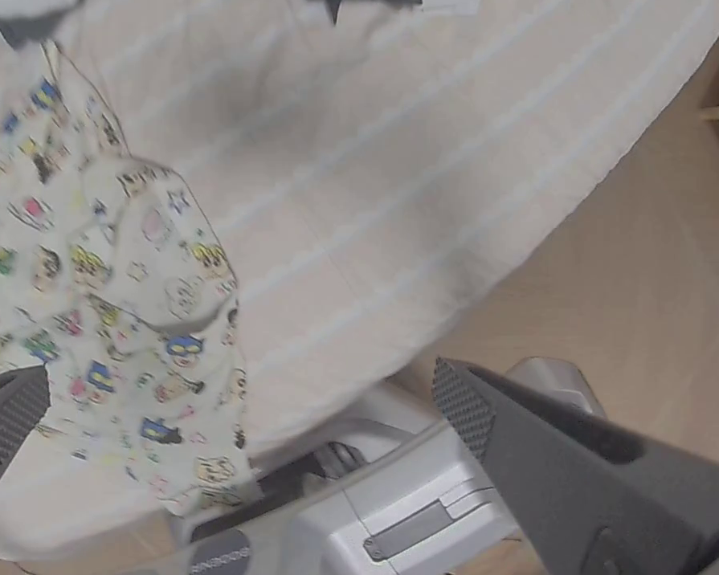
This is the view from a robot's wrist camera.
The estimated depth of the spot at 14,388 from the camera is 3 inches.
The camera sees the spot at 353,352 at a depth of 19 inches.
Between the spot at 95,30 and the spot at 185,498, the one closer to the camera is the spot at 95,30.
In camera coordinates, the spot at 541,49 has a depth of 18 inches.
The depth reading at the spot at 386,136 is 17 inches.
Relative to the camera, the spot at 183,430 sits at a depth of 18 inches.
